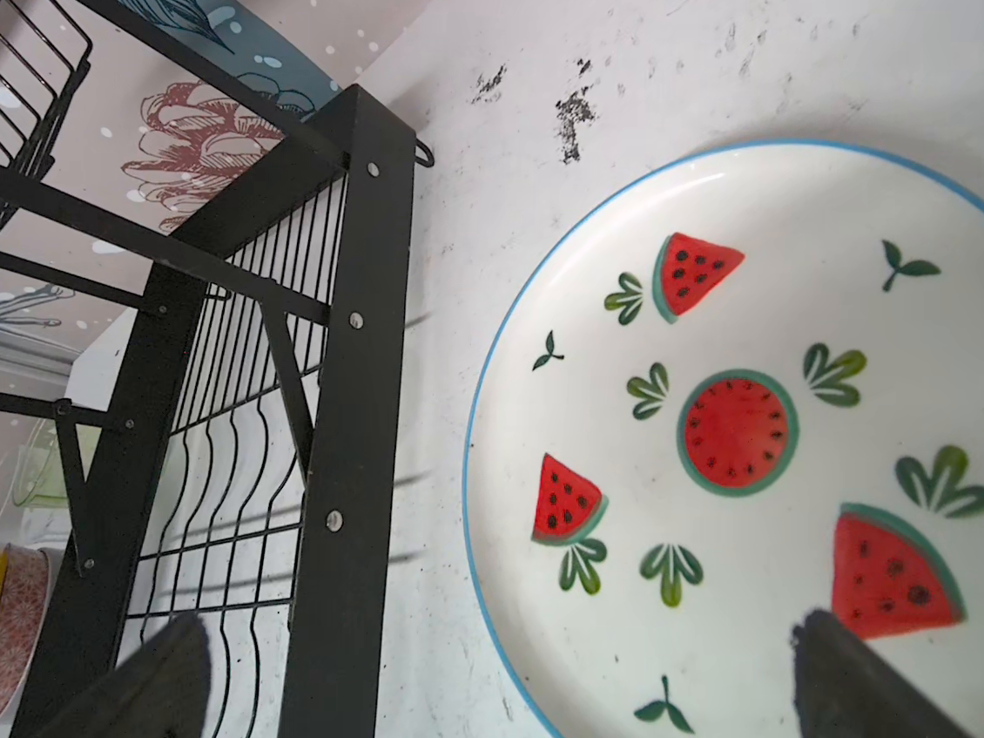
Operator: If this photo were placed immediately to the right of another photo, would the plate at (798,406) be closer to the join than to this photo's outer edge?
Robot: no
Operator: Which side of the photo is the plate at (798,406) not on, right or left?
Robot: left
